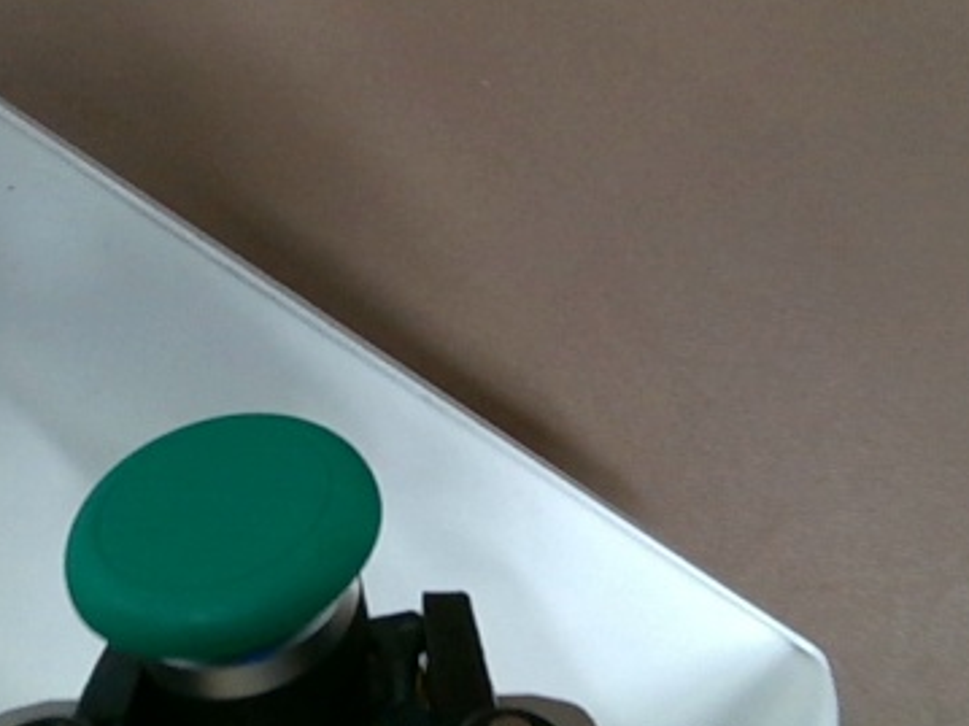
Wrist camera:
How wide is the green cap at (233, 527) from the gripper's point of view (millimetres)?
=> 37
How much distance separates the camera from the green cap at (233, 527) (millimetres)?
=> 125
